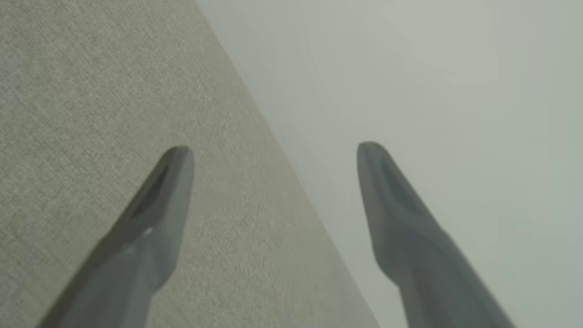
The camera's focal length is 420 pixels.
I want to know how far the spot at pixel <220, 70> is from the spot at pixel <139, 126>. Use centimetres. Digits only.

16.4

Could you check if the spot at pixel <283, 209> is closer to the camera than 20 centimeters? (yes/no)

no

Depth to the spot at pixel <275, 247>, please. Use centimetres. Digits only.

39.3

